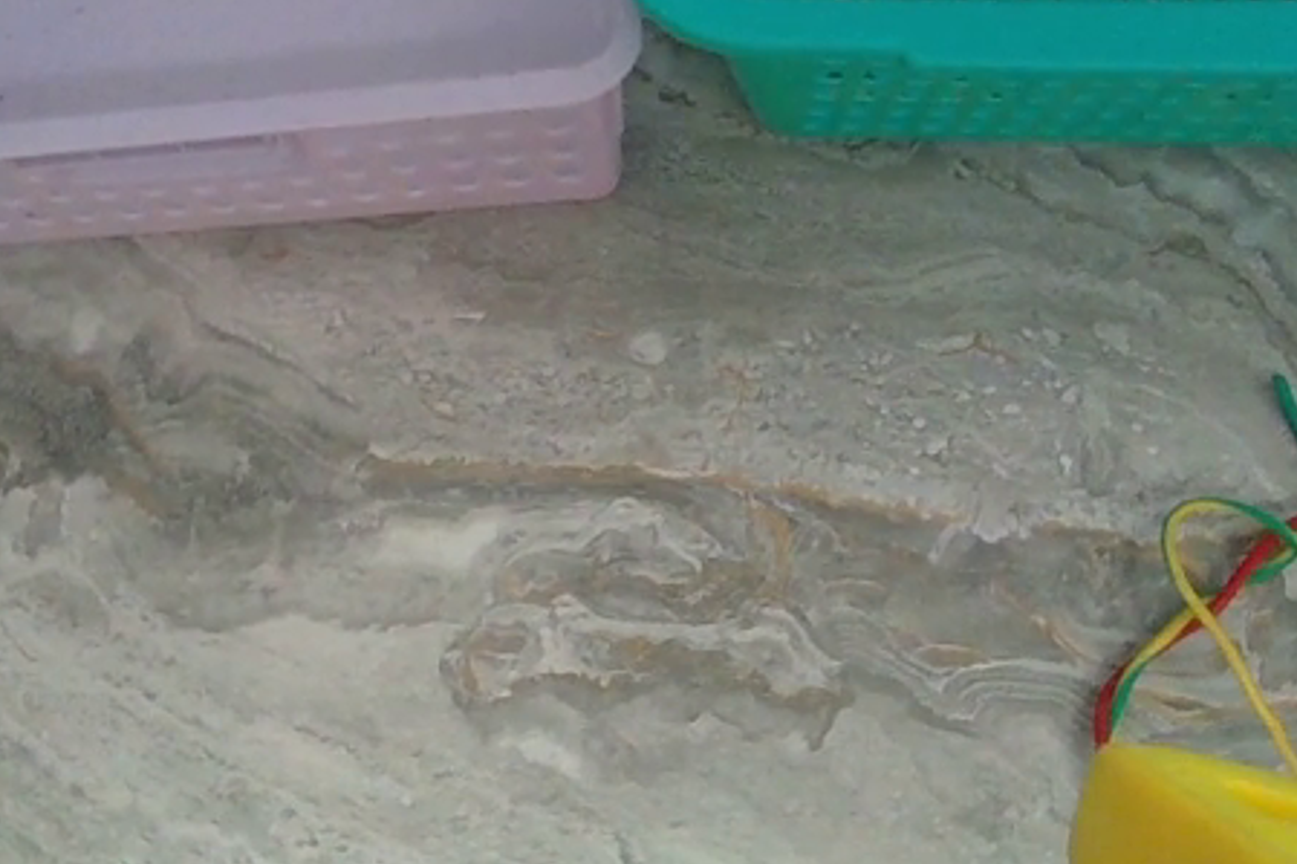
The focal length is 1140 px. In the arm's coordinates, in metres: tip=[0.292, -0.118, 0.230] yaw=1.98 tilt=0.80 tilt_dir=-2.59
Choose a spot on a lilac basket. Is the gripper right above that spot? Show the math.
Lilac basket: pixel (160, 169)
Where the gripper would land: (626, 800)
Gap right in the picture ≈ -0.118 m
Gap up in the picture ≈ 0.163 m
Picture right, in the arm's axes = (cos(yaw), sin(yaw)) = (cos(1.98), sin(1.98)) = (-0.398, 0.917)
Picture up, in the arm's axes = (-sin(yaw), cos(yaw)) = (-0.917, -0.398)
Move = gap right * picture right + gap up * picture up = -0.118 * (-0.398, 0.917) + 0.163 * (-0.917, -0.398) = (-0.103, -0.173) m
Goal = tip + move = (0.292, -0.118) + (-0.103, -0.173) = (0.189, -0.291) m
Distance to move = sqrt((-0.103)^2 + (-0.173)^2) = 0.201 m
Lined up (within 0.02 m)? 0.201 >= 0.02, so no
